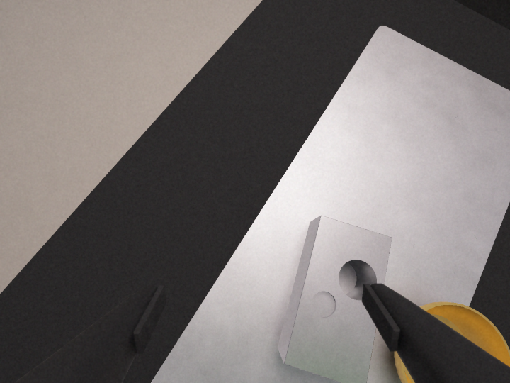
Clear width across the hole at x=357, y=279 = 36 mm
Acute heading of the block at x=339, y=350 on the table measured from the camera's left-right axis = 73°
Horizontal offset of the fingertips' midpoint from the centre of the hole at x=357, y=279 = 97 mm
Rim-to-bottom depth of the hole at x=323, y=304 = 4 mm
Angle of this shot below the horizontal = 75°
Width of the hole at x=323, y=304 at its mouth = 22 mm
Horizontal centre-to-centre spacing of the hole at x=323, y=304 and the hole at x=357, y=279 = 39 mm
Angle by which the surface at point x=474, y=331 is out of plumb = 33°
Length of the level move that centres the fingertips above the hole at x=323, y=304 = 68 mm
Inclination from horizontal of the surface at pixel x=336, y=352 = 0°
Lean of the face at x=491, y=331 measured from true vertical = 7°
